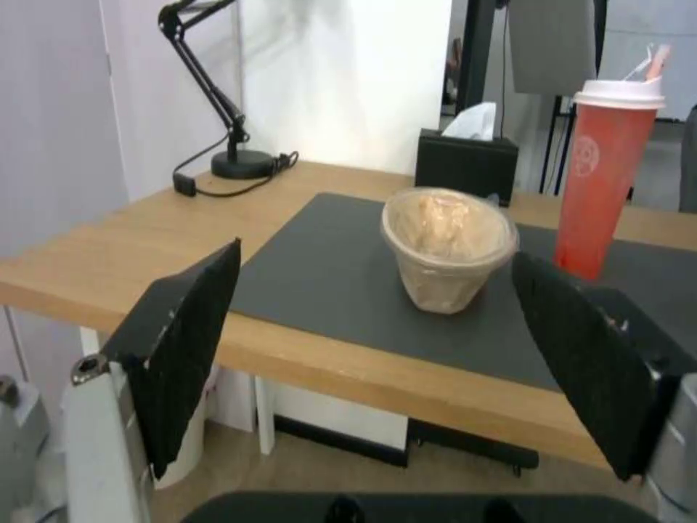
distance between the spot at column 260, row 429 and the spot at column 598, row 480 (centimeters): 117.4
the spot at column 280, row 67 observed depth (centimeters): 92.3
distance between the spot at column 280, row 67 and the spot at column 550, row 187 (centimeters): 258.3
